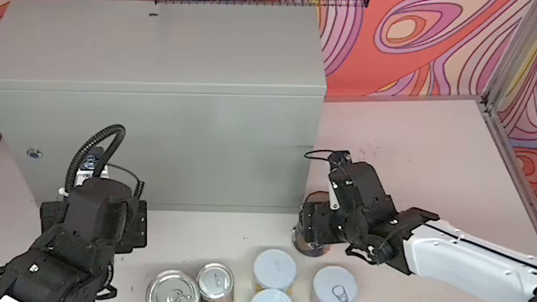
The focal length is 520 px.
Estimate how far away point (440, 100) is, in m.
1.290
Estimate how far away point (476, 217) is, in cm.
103.8
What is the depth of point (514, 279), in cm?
51.1
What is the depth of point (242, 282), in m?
0.936
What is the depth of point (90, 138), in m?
0.549
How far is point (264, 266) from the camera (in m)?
0.901
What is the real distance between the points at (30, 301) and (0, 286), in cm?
3.7
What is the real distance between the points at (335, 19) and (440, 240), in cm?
65.4
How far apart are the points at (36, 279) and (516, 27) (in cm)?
112.2
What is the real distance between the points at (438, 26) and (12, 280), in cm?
102.4
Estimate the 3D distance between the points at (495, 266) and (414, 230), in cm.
12.0
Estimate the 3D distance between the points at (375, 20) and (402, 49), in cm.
11.0
